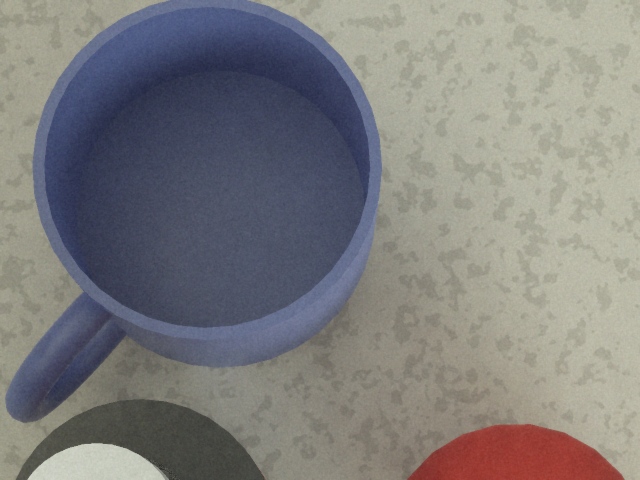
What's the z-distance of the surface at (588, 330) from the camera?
around 63.2 cm
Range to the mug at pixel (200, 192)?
around 63.4 cm
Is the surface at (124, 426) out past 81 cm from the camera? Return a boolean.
false
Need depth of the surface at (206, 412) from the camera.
around 62.8 cm
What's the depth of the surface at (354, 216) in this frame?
around 63.2 cm
